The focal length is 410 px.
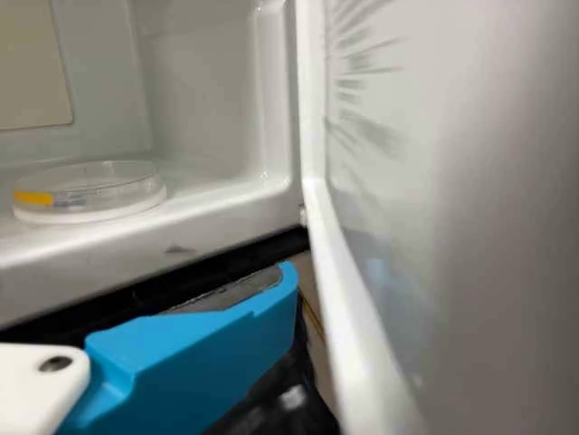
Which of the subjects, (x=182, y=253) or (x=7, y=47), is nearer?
(x=182, y=253)

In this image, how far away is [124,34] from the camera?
0.446 m

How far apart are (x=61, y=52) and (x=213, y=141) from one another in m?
0.190

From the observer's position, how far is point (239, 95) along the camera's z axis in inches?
13.43

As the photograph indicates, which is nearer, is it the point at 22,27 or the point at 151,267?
the point at 151,267

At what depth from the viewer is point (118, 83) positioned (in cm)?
45.8

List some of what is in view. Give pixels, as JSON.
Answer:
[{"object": "dish", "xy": [95, 192]}]

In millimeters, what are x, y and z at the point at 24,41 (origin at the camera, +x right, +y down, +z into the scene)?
(-255, -169, 393)

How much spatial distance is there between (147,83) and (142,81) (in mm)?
12

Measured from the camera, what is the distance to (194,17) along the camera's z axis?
1.198 ft

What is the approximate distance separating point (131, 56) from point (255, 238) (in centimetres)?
29.5

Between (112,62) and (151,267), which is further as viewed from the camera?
(112,62)

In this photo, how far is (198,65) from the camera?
37.7 cm

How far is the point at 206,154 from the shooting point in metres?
0.398

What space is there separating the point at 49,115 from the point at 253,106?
238 millimetres

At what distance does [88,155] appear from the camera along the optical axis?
0.458 meters

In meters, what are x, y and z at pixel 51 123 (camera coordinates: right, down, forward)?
(-0.247, -0.097, 0.425)

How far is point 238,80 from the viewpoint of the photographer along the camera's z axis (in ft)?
1.110
